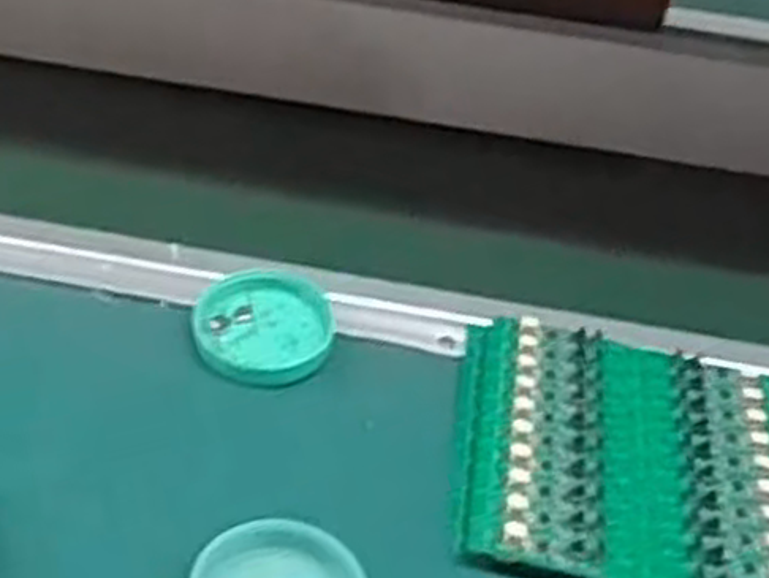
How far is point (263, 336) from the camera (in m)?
0.54
